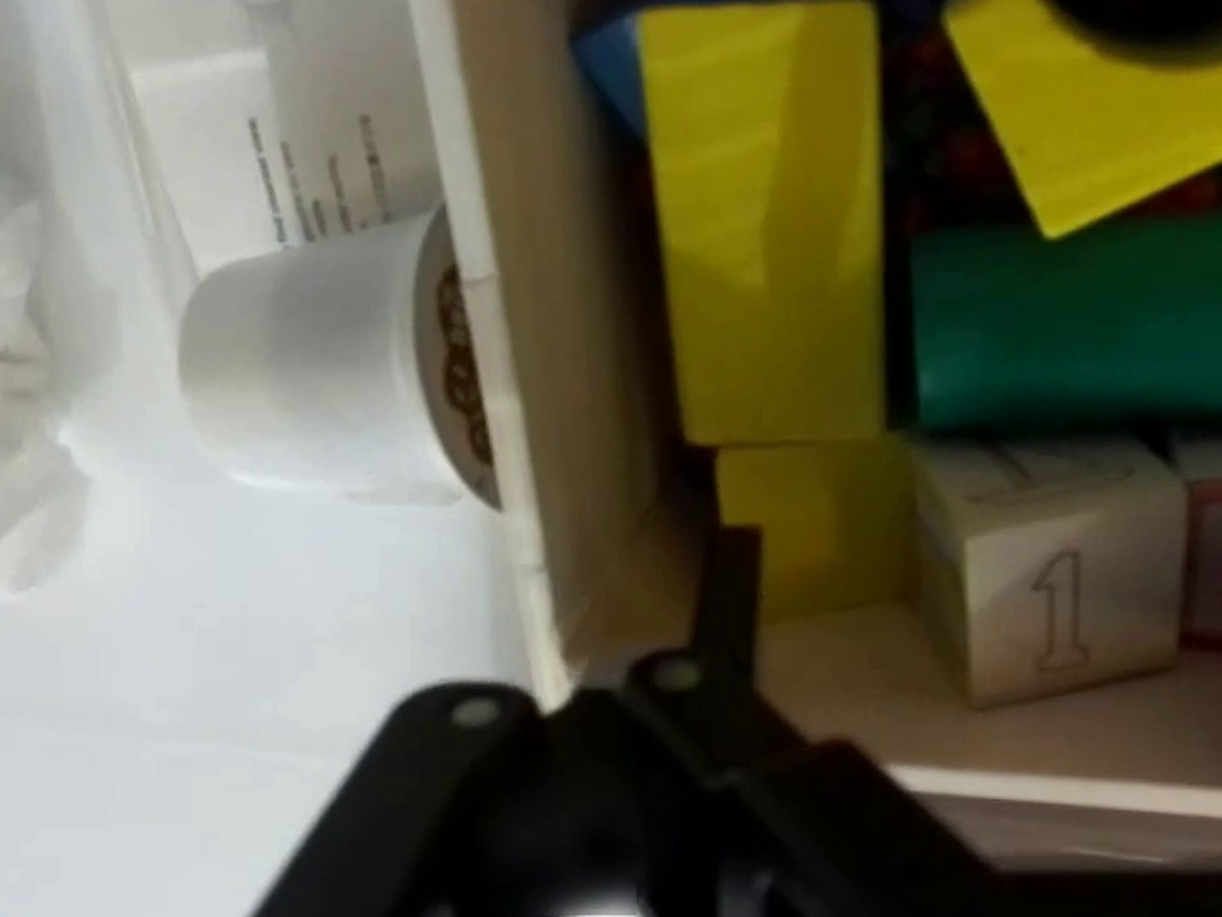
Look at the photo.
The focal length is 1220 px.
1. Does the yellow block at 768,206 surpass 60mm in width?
No.
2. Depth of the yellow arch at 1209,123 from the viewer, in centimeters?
Approx. 13.9cm.
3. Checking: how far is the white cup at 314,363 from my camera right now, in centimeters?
Approx. 17.3cm.
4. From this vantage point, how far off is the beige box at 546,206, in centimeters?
Approx. 15.4cm.
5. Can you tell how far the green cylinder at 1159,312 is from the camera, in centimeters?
Approx. 15.3cm.
